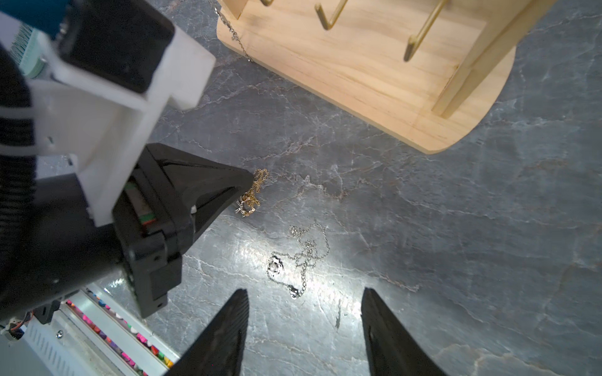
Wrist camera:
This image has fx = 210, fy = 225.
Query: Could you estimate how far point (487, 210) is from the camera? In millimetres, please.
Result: 141 millimetres.
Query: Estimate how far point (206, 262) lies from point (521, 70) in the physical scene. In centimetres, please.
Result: 29.2 centimetres.
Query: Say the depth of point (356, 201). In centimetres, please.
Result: 16.9 centimetres.
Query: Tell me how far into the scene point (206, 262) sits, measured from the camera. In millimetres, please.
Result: 212 millimetres.
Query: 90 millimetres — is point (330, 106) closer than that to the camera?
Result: No.
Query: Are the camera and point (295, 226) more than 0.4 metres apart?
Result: No.
